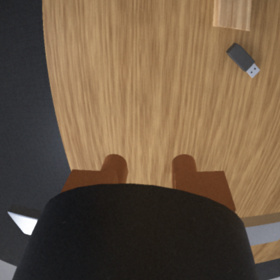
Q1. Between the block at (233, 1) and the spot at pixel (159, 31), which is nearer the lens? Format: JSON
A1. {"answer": "block at (233, 1)"}

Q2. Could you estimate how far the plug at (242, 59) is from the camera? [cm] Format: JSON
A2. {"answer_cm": 16.1}

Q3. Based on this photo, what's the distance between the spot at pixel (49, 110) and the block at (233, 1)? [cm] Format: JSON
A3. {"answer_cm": 119.4}

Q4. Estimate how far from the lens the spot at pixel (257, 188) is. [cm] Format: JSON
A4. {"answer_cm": 26.9}

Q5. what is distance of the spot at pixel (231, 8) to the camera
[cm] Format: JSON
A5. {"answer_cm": 13.0}

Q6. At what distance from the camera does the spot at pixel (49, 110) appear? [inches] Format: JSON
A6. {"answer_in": 44.7}

